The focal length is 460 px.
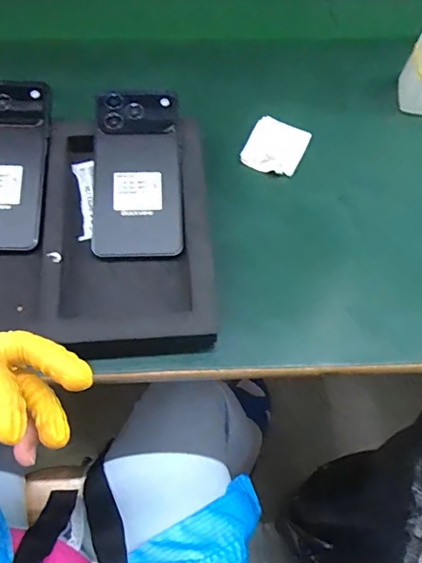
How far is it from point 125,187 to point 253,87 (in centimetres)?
21.0

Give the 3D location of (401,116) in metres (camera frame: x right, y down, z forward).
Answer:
(0.200, -0.172, 0.505)

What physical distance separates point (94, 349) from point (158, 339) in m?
0.049

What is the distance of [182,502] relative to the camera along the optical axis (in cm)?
48.8

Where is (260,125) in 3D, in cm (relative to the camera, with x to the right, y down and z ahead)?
(4.8, -15.4, 47.4)

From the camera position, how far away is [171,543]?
44.3 cm

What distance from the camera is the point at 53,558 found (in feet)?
1.240

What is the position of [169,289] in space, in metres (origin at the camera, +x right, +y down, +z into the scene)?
(-0.034, 0.007, 0.374)

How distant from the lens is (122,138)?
43.0 centimetres

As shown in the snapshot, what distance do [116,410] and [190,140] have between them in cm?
38.5

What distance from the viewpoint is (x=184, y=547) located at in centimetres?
44.3

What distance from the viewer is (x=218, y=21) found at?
575 millimetres

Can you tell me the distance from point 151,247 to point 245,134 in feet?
0.540

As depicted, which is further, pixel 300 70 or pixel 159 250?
pixel 300 70

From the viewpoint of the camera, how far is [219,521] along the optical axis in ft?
1.599

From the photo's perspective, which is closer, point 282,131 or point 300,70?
point 282,131

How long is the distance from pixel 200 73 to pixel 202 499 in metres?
0.473

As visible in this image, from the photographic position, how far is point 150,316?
0.357 metres

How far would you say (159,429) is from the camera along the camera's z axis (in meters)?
0.621

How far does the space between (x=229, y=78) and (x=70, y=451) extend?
20.33 inches

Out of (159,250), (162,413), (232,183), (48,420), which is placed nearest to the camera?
(48,420)

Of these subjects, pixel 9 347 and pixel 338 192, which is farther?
pixel 338 192

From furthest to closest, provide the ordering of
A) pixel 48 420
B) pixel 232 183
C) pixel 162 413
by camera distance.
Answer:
pixel 162 413, pixel 232 183, pixel 48 420
